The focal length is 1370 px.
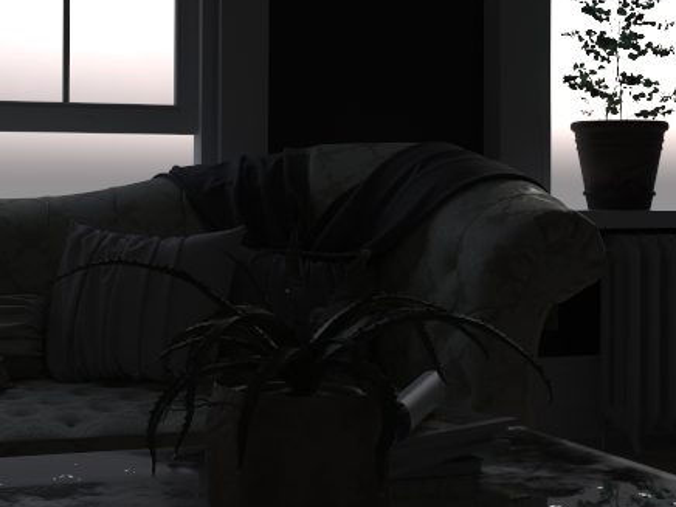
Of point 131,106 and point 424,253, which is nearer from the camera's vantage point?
point 424,253

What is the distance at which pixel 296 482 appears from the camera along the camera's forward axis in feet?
5.09

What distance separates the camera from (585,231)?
11.7 ft

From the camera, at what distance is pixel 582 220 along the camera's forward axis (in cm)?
357

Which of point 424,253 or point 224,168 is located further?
point 224,168

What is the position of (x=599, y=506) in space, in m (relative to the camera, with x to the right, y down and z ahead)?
(0.35, 0.34, 1.89)

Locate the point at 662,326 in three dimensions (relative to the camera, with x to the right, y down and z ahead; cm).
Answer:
(124, 28, 535)

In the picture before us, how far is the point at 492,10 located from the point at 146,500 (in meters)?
3.71

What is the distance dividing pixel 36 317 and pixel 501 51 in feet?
7.22

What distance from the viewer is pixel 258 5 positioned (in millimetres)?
4842

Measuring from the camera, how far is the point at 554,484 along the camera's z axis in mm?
2025

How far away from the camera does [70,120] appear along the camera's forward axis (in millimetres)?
4693

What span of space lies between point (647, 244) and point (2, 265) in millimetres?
2494

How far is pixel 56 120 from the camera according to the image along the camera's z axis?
4.67 meters

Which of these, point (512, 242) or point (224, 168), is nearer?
point (512, 242)

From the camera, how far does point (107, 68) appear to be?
15.6ft

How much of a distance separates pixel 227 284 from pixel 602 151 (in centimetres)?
197

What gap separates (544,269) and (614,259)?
5.94 feet

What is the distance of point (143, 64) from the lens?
4.81 metres

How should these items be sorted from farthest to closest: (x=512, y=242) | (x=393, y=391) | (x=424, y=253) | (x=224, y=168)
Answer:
(x=224, y=168), (x=424, y=253), (x=512, y=242), (x=393, y=391)

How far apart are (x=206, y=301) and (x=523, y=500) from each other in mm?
2014

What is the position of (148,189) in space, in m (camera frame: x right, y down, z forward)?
(-0.59, -0.20, 4.27)

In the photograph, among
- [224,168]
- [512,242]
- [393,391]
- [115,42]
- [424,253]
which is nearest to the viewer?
[393,391]
